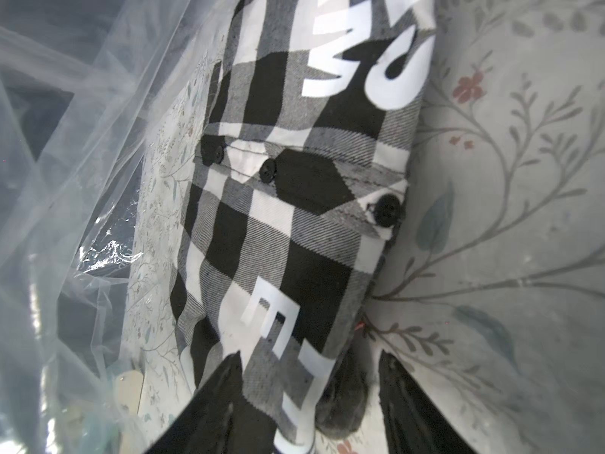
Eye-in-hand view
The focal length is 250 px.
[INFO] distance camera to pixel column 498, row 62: 104 mm
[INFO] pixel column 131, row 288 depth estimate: 511 mm
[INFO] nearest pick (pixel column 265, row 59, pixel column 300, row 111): pixel column 300, row 111
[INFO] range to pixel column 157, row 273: 404 mm
